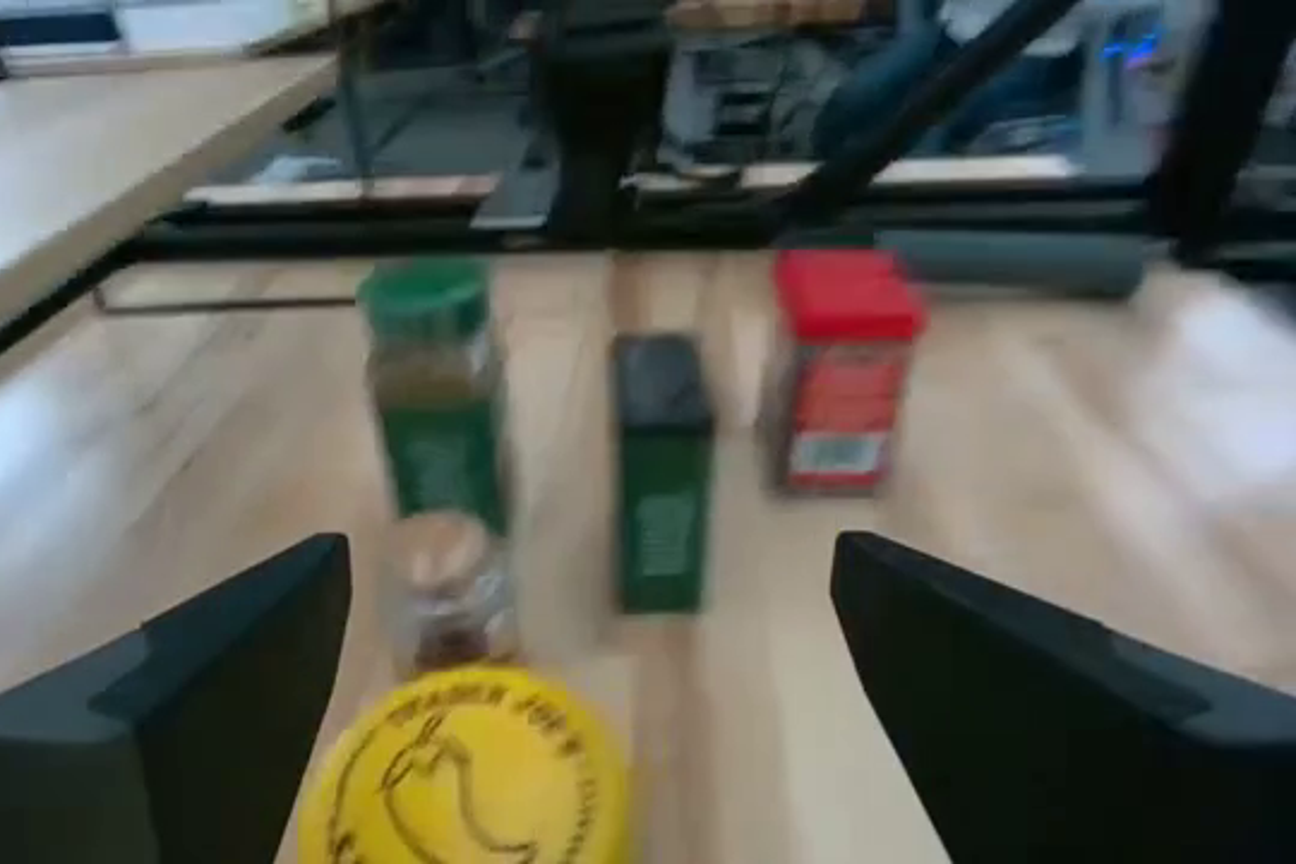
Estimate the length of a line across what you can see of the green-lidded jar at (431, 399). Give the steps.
True span ≈ 4.5 cm
Edge pixels: (374, 407), (505, 391)
Apparent span = √((505 − 374)² + (407 − 391)²) = 132 px
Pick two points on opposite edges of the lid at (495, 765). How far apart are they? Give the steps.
True span ≈ 4.3 cm
Edge pixels: (322, 765), (622, 765)
Apparent span = 622 − 322 = 300 px
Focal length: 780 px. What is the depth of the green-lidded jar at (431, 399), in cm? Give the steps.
Distance = focal length × true span / apparent span = 780 × 4.5 / 132 = 26.6 cm
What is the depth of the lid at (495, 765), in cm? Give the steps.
Distance = focal length × true span / apparent span = 780 × 4.3 / 300 = 11.2 cm
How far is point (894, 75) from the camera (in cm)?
224.3
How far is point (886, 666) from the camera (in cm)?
9.4
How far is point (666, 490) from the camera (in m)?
0.24
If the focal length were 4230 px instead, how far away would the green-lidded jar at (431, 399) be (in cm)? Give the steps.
Distance = focal length × true span / apparent span = 4230 × 4.5 / 132 = 144.2 cm
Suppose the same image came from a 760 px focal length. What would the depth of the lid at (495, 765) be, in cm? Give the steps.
Distance = focal length × true span / apparent span = 760 × 4.3 / 300 = 10.9 cm
